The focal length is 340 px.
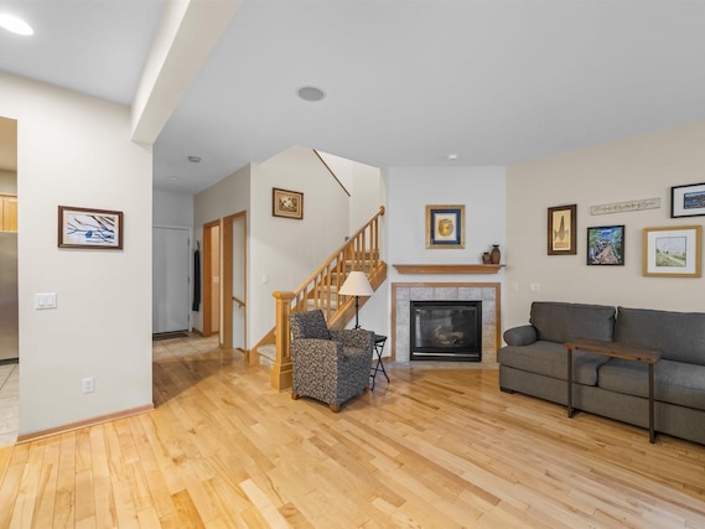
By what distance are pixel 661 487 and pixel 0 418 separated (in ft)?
15.9

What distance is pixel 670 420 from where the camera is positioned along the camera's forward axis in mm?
2466

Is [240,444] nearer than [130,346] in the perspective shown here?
Yes

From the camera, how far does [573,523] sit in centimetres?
170

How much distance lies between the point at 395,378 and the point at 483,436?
4.76ft

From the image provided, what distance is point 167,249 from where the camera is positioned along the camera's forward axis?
20.9 feet

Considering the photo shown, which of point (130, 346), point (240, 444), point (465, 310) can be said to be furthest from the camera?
point (465, 310)

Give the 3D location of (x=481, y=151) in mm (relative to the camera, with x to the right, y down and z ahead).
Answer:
(1513, -1317, 3930)

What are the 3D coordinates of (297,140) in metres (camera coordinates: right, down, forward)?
(-0.57, -1.32, 3.68)

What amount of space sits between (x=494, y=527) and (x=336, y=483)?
893 millimetres

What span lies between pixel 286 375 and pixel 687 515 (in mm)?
3100

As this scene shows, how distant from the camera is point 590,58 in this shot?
2140 millimetres

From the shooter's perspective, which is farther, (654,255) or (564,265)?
(564,265)

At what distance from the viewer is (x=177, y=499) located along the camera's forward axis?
1945mm

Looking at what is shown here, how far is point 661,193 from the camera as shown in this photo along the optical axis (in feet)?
10.6

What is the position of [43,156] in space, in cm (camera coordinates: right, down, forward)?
(-228, -80, 263)

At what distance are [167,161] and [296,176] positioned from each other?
5.37ft

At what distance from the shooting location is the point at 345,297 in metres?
4.41

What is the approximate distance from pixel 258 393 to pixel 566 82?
3807 millimetres

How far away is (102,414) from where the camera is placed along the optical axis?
2.91 m

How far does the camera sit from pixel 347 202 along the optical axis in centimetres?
574

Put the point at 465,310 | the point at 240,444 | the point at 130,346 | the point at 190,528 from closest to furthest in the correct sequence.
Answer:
the point at 190,528, the point at 240,444, the point at 130,346, the point at 465,310

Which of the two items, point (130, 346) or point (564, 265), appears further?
point (564, 265)
